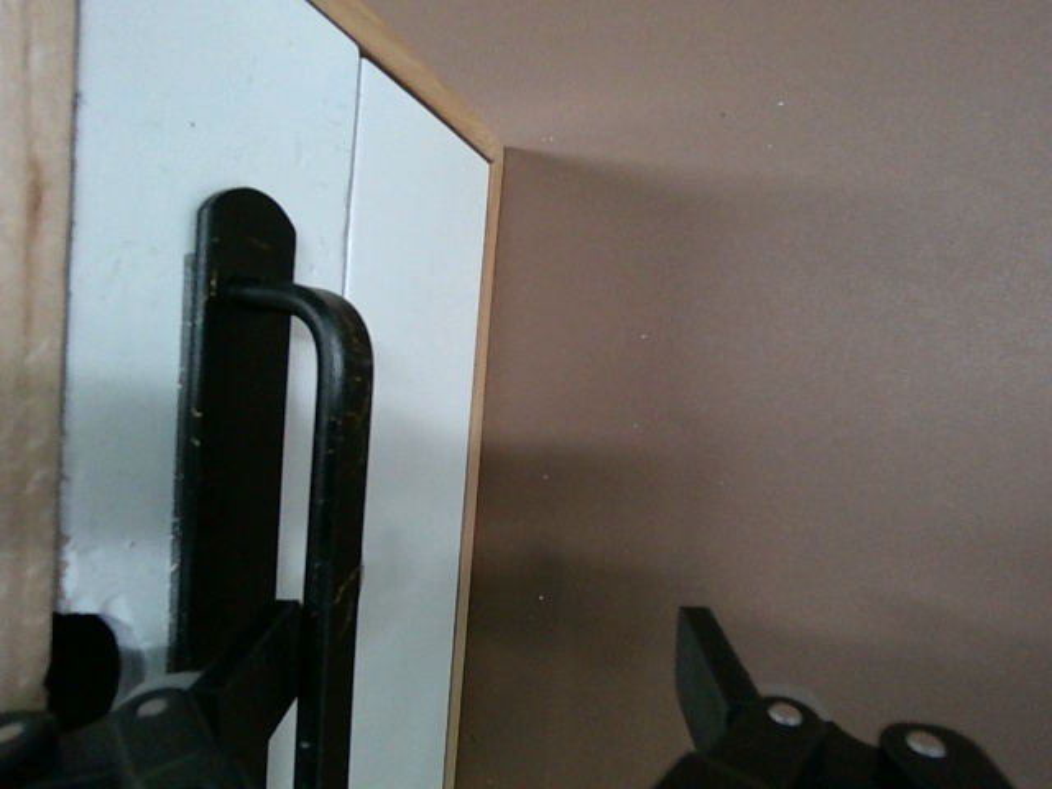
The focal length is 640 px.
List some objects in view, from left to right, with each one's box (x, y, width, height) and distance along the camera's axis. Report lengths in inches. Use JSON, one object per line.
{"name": "white wooden door", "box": [61, 0, 427, 789], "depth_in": 5.0}
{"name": "black metal door handle", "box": [171, 189, 202, 600], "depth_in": 5.4}

